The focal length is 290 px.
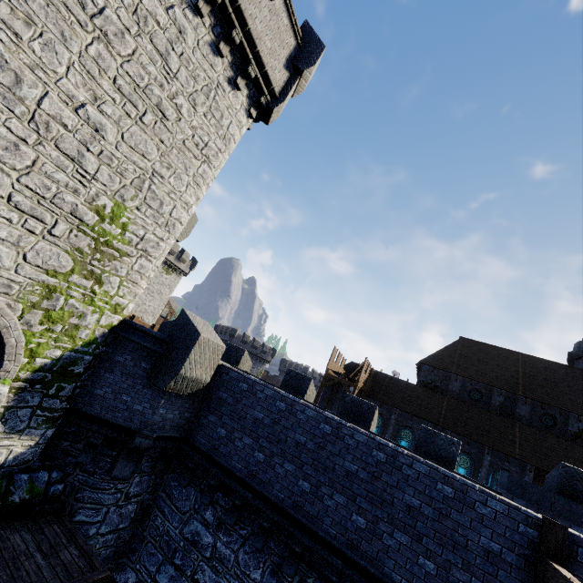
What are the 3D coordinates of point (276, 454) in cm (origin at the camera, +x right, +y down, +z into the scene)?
(-43, 460, 825)

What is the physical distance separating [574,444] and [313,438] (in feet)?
101

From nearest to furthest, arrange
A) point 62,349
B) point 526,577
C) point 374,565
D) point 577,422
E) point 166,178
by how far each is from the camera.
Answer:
1. point 526,577
2. point 374,565
3. point 62,349
4. point 166,178
5. point 577,422

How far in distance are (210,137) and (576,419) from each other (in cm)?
3763

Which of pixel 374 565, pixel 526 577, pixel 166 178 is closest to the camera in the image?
pixel 526 577

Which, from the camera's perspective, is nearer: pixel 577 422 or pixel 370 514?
pixel 370 514

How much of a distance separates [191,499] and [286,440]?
12.3ft

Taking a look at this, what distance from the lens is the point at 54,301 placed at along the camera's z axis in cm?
673

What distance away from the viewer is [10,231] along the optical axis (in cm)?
584

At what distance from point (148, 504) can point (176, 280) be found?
41.9m

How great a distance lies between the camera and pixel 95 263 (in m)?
7.29

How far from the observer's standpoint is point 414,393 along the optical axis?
3084cm

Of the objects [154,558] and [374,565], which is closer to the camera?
[374,565]

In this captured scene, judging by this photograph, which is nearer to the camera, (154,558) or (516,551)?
(516,551)

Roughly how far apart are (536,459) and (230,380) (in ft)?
95.6

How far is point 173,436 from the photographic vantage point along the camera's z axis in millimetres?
9062

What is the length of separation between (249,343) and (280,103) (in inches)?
2060

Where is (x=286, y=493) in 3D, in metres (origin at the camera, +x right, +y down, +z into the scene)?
(-0.13, 5.35, 7.72)

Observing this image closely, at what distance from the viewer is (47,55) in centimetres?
571

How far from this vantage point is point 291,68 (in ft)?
36.6

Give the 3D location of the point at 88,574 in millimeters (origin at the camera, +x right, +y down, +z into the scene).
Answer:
(-4297, 5996, 6180)

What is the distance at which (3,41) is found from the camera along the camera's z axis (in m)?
5.19

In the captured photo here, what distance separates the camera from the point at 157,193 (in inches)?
324
